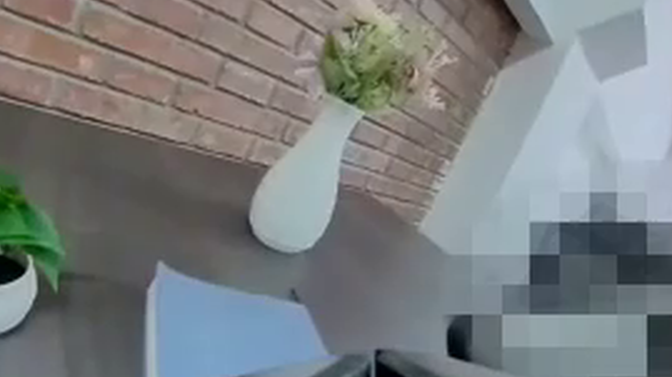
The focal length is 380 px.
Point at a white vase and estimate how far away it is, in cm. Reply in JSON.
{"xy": [296, 198], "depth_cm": 45.9}
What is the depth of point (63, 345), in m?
0.19
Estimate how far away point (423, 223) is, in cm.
131.7
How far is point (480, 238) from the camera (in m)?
1.22
